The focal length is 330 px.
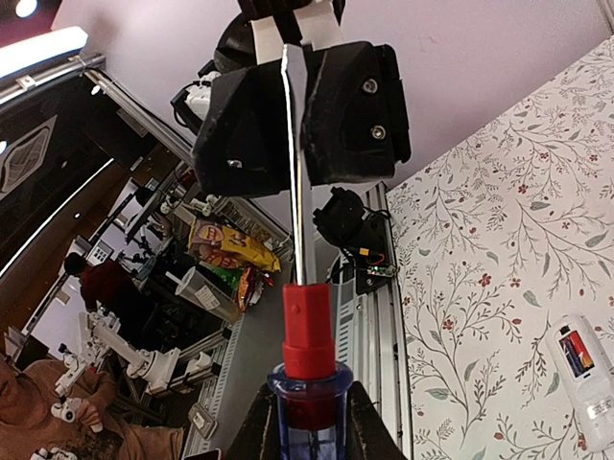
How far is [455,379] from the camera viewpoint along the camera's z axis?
1.078 feet

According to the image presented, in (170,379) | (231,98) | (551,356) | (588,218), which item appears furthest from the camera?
(170,379)

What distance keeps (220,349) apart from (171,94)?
0.658 metres

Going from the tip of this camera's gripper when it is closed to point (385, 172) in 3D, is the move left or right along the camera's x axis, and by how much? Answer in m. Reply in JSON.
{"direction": "right", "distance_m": 0.032}

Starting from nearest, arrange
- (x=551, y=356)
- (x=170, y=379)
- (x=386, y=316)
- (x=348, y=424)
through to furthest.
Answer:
1. (x=348, y=424)
2. (x=551, y=356)
3. (x=386, y=316)
4. (x=170, y=379)

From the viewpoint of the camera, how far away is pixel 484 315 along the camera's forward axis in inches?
13.94

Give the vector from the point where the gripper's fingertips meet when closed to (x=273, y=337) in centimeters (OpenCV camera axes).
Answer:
(-7.5, 18.0, 57.4)

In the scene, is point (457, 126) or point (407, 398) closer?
point (407, 398)

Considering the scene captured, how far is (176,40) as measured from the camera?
59.6 centimetres

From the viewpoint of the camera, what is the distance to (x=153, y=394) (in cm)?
87.8

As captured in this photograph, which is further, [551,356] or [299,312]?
[551,356]

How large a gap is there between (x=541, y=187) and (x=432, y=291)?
0.229m

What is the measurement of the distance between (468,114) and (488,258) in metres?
0.390

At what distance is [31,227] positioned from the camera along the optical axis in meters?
3.096

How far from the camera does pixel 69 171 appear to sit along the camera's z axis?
332.5 centimetres

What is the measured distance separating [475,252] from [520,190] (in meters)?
0.126

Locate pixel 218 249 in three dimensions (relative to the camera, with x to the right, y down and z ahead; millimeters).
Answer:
(-235, 55, 830)

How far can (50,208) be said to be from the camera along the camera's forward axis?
10.806 ft

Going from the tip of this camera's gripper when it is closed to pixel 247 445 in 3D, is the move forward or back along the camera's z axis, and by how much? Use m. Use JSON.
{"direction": "back", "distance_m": 0.032}

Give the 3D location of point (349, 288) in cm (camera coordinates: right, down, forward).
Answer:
(7.6, 11.2, 59.4)

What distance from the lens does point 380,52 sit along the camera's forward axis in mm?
147

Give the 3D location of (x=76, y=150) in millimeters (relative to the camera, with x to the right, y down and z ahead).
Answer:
(-2867, -956, 3267)

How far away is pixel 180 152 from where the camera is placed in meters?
0.738

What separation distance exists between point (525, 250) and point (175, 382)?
93.2 centimetres

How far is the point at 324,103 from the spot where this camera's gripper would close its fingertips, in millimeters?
91

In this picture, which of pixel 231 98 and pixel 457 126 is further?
pixel 457 126

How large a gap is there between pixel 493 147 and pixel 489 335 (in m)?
0.368
